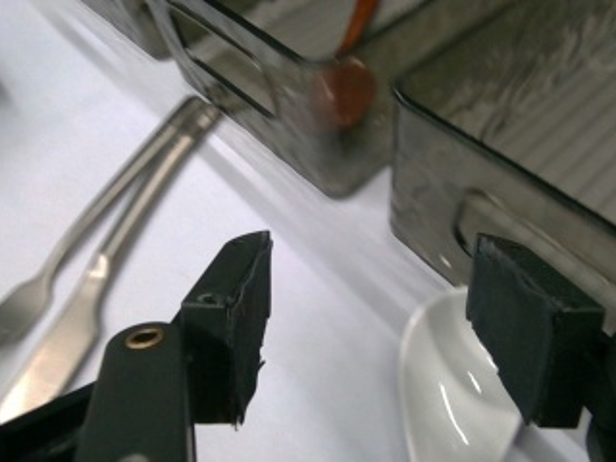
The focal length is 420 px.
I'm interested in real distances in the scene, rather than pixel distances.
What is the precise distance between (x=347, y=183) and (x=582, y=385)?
0.137m

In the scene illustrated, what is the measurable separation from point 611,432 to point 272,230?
153 millimetres

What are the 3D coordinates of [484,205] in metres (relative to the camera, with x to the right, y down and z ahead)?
(0.051, -0.008, 0.119)

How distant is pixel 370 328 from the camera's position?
0.164m

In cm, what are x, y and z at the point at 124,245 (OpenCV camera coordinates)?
(-8.6, 0.7, 20.2)

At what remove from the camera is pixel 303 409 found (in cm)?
15.3

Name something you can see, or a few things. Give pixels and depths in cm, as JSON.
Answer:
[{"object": "white spoon", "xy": [445, 384], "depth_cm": 14.7}]

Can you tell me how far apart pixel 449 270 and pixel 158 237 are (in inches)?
5.31

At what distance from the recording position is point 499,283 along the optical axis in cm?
8.3

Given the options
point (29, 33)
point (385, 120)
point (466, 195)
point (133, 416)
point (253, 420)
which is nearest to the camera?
point (133, 416)

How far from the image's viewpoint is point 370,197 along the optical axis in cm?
19.8

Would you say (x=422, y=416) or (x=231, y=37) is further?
(x=231, y=37)

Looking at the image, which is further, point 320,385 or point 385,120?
point 385,120

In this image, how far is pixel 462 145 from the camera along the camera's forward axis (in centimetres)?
11.1

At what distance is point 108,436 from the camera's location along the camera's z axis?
0.158 ft

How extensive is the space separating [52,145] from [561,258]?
27.2 cm

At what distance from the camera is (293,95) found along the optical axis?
0.527 ft

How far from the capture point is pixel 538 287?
2.75 inches
